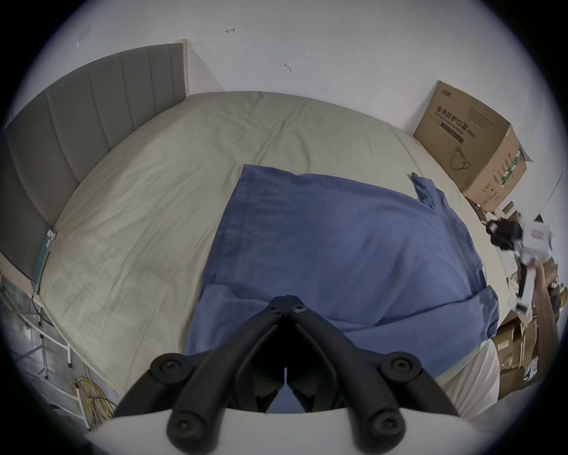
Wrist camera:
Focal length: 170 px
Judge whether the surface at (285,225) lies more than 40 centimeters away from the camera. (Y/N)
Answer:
N.
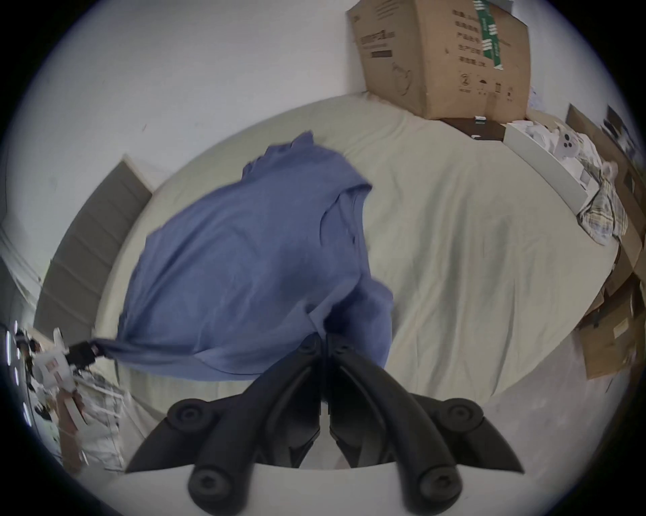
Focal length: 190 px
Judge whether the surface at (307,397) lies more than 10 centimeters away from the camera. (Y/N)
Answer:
N.
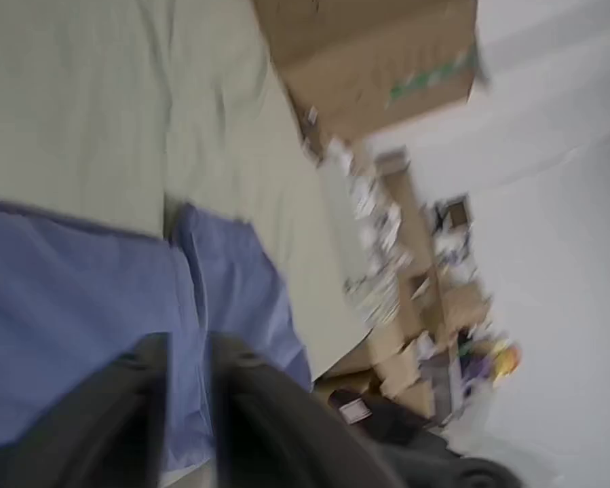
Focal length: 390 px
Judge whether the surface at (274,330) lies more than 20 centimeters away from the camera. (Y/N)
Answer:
Y.
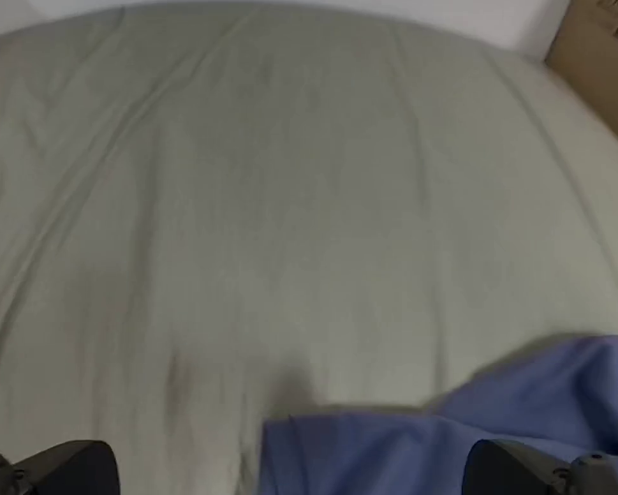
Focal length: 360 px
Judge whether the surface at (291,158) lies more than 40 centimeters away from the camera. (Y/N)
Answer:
N.
